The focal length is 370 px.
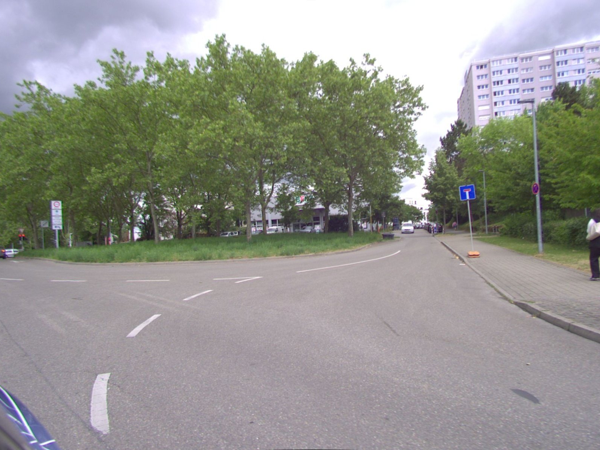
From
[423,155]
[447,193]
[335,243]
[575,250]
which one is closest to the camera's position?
[575,250]

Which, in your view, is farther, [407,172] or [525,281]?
[407,172]

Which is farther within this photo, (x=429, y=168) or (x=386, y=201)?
(x=386, y=201)

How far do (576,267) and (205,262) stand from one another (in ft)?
48.1

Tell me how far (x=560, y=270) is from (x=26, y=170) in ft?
108

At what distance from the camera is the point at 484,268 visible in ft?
41.8

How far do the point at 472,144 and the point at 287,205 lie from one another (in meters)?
23.4

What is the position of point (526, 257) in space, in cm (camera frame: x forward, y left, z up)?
(1430, -886, -123)

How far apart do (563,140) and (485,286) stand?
8703mm

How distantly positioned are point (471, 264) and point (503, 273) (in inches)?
127

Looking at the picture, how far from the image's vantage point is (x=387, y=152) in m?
28.4

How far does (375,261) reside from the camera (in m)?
17.4

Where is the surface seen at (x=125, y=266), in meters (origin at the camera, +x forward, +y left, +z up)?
(18.27, 8.36, -1.95)

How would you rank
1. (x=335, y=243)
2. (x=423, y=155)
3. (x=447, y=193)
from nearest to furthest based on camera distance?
(x=335, y=243)
(x=423, y=155)
(x=447, y=193)

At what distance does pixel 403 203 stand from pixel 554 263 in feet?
132

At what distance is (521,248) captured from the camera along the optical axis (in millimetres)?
18881

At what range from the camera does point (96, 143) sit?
2978 centimetres

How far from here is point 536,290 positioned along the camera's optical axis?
828 centimetres

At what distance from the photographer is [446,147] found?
185ft

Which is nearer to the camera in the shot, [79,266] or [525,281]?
[525,281]

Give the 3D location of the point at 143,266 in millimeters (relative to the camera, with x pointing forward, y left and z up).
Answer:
(18163, 7470, -1898)

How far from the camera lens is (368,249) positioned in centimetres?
2764

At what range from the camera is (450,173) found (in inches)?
1596
